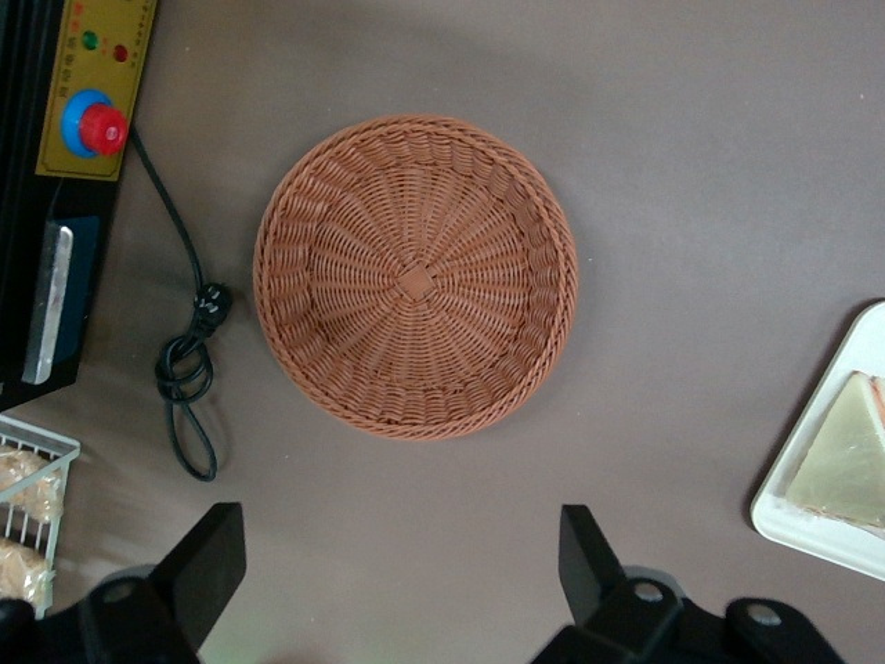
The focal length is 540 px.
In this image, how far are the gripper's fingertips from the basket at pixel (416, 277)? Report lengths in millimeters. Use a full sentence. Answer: The distance separating the basket at pixel (416, 277) from the fingertips is 369 mm.
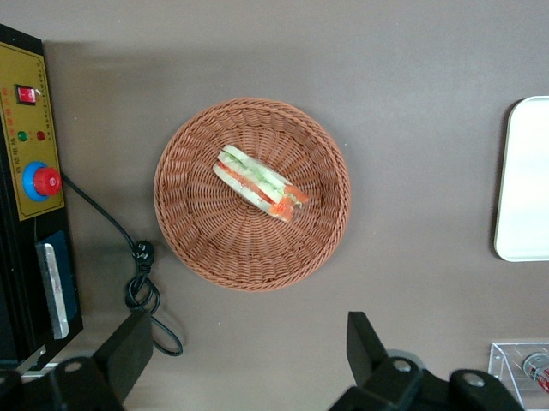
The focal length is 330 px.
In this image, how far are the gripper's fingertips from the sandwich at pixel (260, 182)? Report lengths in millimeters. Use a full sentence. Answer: The distance separating the sandwich at pixel (260, 182) from the fingertips is 284 mm.
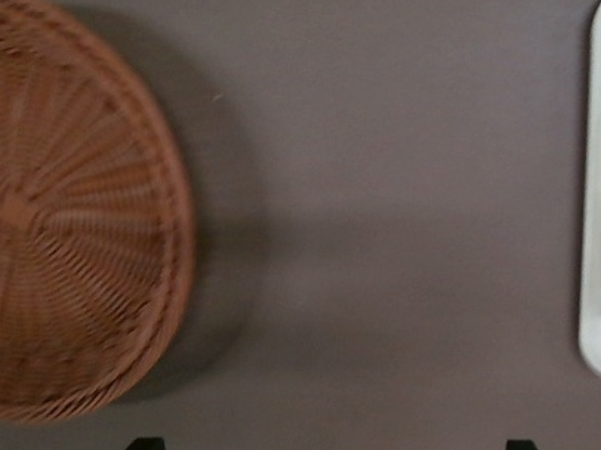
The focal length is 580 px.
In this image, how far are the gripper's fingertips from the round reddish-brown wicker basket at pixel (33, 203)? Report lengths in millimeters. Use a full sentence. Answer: The distance separating the round reddish-brown wicker basket at pixel (33, 203) from the fingertips is 357 mm.
